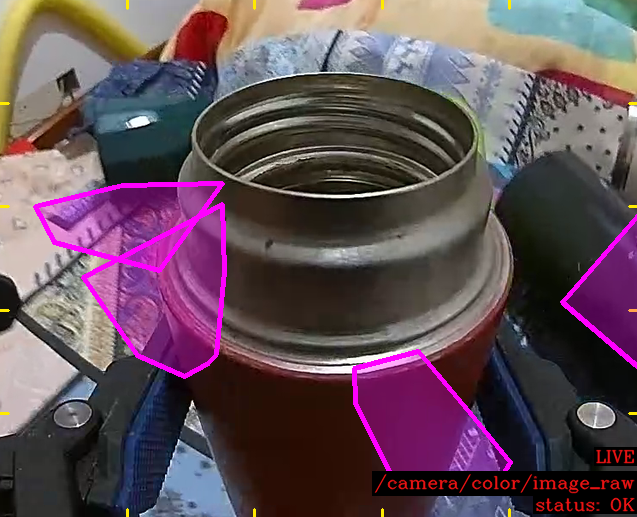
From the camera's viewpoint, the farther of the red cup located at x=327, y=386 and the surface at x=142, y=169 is the surface at x=142, y=169.
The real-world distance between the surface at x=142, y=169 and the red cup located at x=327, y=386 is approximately 294 mm.
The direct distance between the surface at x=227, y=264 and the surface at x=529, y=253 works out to 188 mm.
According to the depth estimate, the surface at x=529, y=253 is 228 mm from the camera.
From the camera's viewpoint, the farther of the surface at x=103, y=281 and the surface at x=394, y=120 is the surface at x=103, y=281.
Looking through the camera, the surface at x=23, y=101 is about 1181 mm away.
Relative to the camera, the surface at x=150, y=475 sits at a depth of 83 mm.
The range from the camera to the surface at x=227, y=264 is 75 mm.
